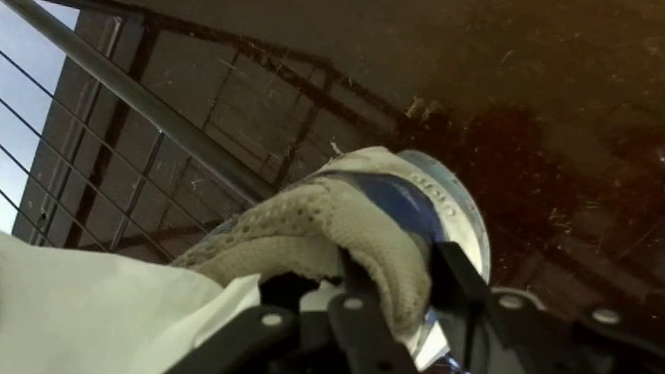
1. Which of the surface at (415,49) and the surface at (264,176) is the camera farther from?
The surface at (264,176).
2. For this image, determine the depth of the surface at (322,94).
44.3 centimetres.
3. Quick one: depth of the surface at (252,18)?
47.1 centimetres.
4. I want to know how far the surface at (509,1) is from the camera.
37.3 centimetres.
5. how far between the surface at (252,18) and the surface at (322,94)
9.4 centimetres.
6. How distant is the surface at (264,176) from the surface at (415,49)?
16.1 centimetres.
